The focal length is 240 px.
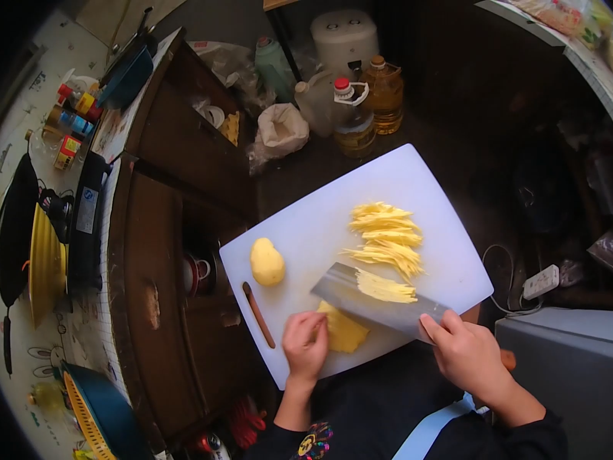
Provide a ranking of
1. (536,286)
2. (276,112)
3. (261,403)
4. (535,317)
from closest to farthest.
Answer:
(535,317) < (536,286) < (261,403) < (276,112)

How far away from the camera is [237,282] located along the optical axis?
1.496 feet

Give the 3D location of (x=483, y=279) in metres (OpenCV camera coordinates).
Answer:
(0.297, 0.081, 0.311)

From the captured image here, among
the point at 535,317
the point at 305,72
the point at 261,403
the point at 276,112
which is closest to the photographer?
the point at 535,317

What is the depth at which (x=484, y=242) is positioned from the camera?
65.1 cm

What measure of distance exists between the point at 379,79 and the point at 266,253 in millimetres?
636

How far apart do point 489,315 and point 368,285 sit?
2.032 ft

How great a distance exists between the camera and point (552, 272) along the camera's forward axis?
15.89 inches

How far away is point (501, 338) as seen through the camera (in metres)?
0.498

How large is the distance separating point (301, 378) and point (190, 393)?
0.839 ft

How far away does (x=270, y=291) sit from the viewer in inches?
16.65

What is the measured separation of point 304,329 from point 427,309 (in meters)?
0.185

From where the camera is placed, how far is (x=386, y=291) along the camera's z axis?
12.57 inches

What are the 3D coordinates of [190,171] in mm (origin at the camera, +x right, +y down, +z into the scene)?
(-312, -158, 564)

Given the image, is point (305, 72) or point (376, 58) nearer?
point (376, 58)

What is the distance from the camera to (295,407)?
1.009 feet

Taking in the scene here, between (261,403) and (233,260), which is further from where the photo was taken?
(261,403)

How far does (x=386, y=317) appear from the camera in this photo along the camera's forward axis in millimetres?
263

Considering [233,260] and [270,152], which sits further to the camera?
[270,152]

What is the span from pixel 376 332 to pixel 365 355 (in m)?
0.049

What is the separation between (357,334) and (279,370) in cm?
17.6

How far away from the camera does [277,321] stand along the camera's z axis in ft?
1.326

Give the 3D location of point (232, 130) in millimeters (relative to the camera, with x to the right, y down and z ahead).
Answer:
(-336, -441, 952)
